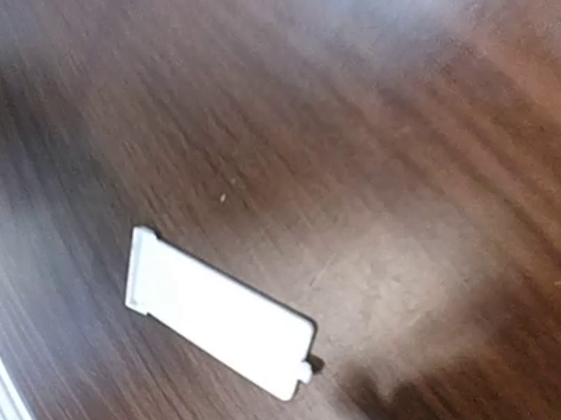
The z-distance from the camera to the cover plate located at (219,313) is 12.4 centimetres.
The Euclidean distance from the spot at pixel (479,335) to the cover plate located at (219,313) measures 6.8 centimetres.
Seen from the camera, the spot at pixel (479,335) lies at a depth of 8.8 centimetres.
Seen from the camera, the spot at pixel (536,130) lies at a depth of 7.8 centimetres.
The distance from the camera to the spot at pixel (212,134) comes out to 12.0 centimetres.
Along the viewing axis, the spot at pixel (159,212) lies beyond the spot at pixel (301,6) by 3.2 centimetres.
